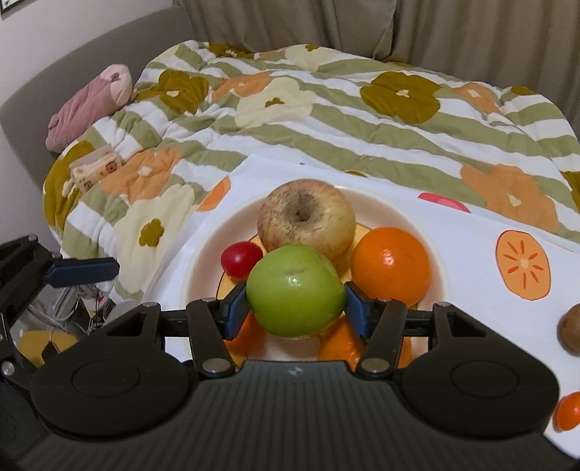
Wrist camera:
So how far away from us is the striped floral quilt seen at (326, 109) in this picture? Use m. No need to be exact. 0.70 m
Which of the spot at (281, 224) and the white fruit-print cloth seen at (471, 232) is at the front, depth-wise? The spot at (281, 224)
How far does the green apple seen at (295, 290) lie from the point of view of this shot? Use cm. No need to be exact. 11 cm
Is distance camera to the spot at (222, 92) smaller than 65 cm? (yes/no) No
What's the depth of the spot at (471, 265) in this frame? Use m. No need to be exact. 0.21 m
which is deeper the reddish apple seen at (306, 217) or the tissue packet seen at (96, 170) The tissue packet
